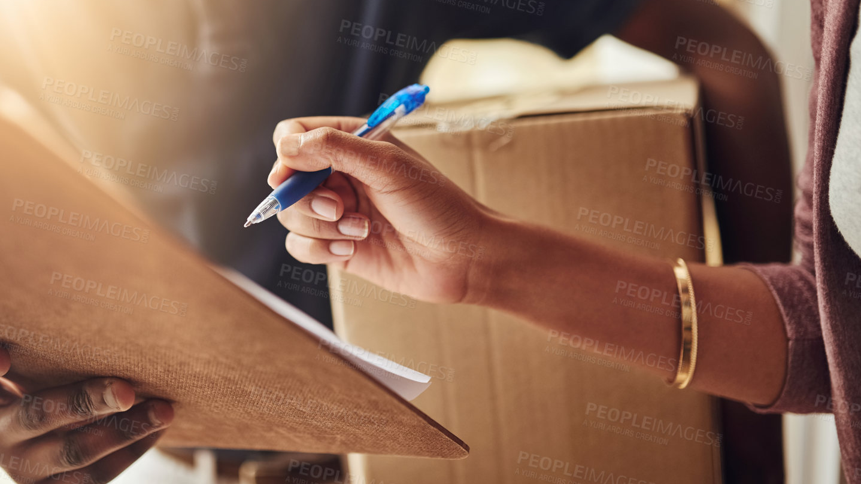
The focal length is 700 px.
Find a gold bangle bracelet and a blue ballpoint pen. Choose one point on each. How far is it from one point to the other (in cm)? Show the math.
Gold bangle bracelet: at (686, 325), depth ≈ 38.5 cm
Blue ballpoint pen: at (365, 132), depth ≈ 38.7 cm
Difference across the image ≈ 20.7 cm
Depth difference = 38.7 - 38.5 = 0.2 cm
Total distance = sqrt(difference across the image^2 + depth difference^2) = sqrt(20.7^2 + 0.2^2) = 20.7 cm
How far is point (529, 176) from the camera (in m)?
0.422
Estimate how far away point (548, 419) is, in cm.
41.1
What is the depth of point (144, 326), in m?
0.274
